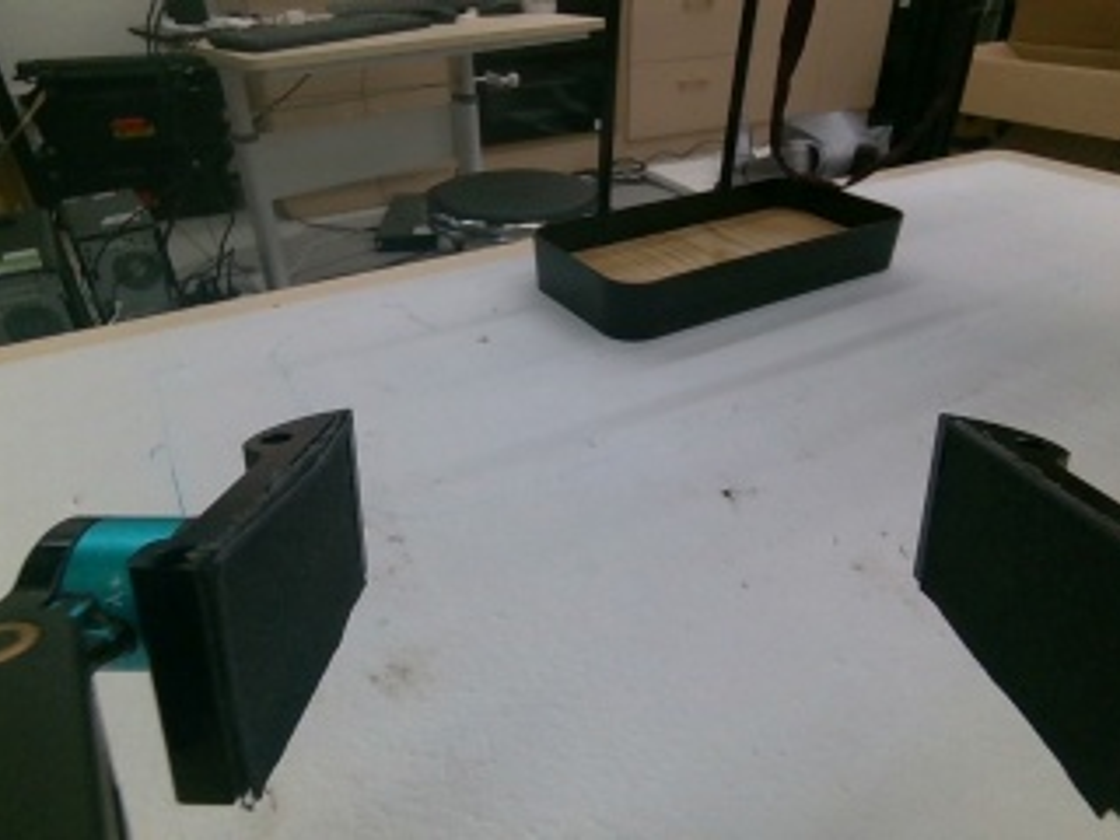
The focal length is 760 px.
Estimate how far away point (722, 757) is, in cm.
18.6
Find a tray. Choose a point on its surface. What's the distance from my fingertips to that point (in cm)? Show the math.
Where the fingertips would meet: pixel (632, 470), depth ~ 11.4 cm
Tray: pixel (645, 253), depth ~ 44.0 cm
Ahead = object depth - fingertip depth = 44.0 - 11.4 = 32.6 cm
Right of the fingertips ~ 3.6 cm
Down from the fingertips ~ -10.4 cm
Straight-line distance = sqrt(ahead**2 + right**2 + down**2) = sqrt(32.6**2 + 3.6**2 + (-10.4)**2) = 34.4 cm
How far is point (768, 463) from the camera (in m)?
0.286
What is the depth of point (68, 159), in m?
2.373
